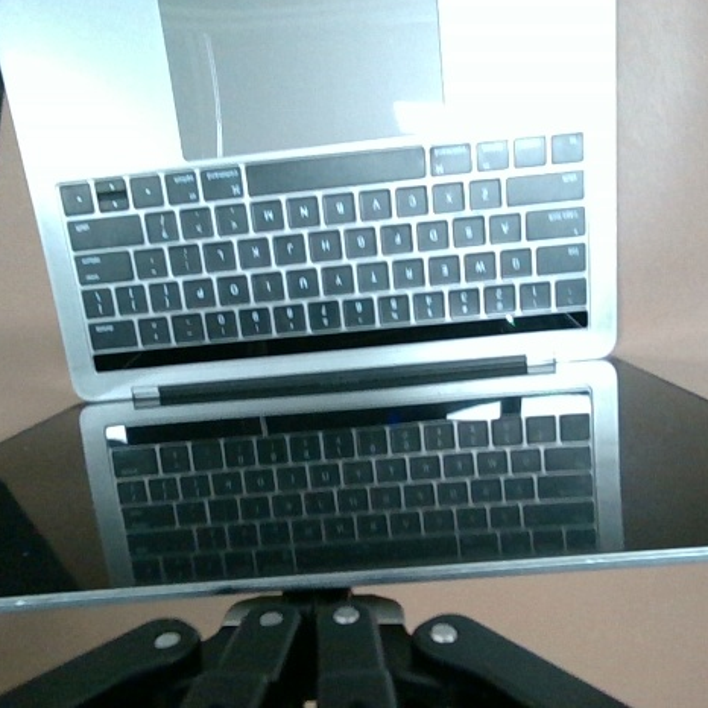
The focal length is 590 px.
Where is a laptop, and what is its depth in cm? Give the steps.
Position in the image: (324, 198)
Endpoints: (51, 282), (615, 277)
Apparent span = √((615 - 51)² + (282 - 277)²) = 564 px
Physical span ≈ 30.1 cm
Distance = focal length × physical span / apparent span = 590 × 30.1 / 564 = 31.5 cm
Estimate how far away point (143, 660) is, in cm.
10.3
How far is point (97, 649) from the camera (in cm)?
10.7
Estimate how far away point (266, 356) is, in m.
0.323
